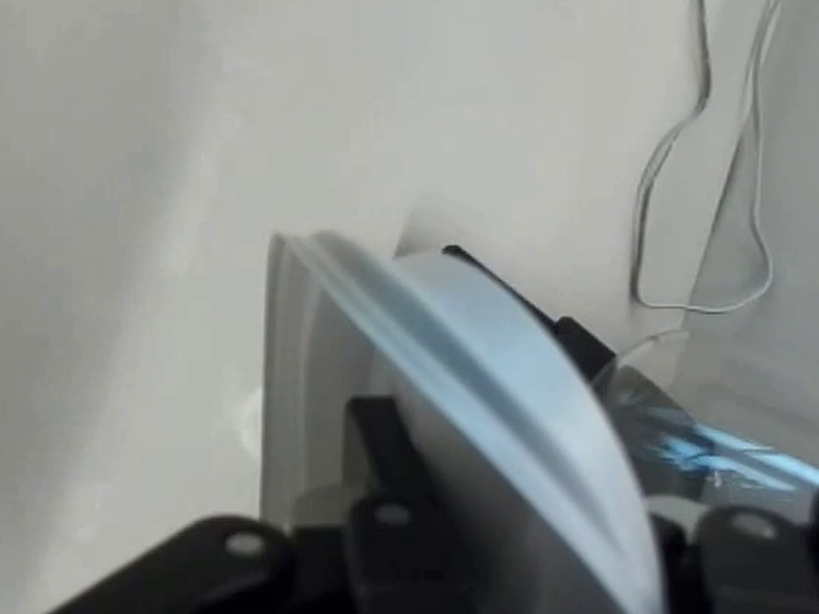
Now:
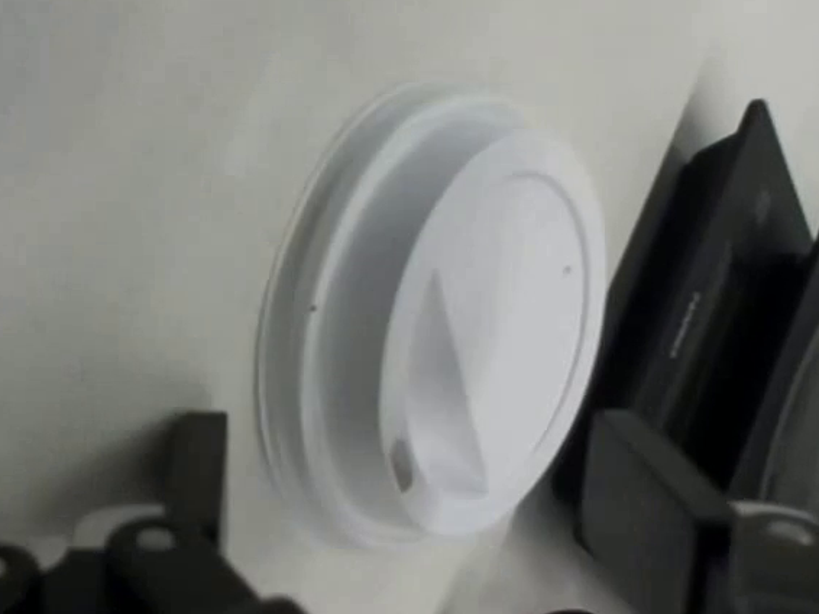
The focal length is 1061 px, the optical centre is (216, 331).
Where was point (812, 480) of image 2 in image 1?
hidden
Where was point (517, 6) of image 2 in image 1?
[138, 246]
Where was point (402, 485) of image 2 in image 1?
out of view
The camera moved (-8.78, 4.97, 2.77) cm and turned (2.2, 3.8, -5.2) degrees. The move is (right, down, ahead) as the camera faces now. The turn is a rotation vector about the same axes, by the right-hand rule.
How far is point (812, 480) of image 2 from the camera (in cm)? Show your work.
In image 1: hidden, so can't triangulate
Estimated depth ≈ 29.2 cm
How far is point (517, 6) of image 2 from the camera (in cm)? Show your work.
In image 1: (138, 246)
Lens distortion: small
With the camera's turn undone = (138, 246) rotated by (-2.2, -3.8, 5.2) degrees = (73, 276)
Disparity in x = 73 − 517 = -444 px
Pixels from centre = 73 − 216 = -143 px
Depth = (focal length × move right − pixels from centre × move ahead) / disparity = (1061 × (-8.78) − (-143) × 2.77) / (-444) = (-9315.58 − (-396.11)) / (-444) = -8919.47 / (-444) = 20.1 cm
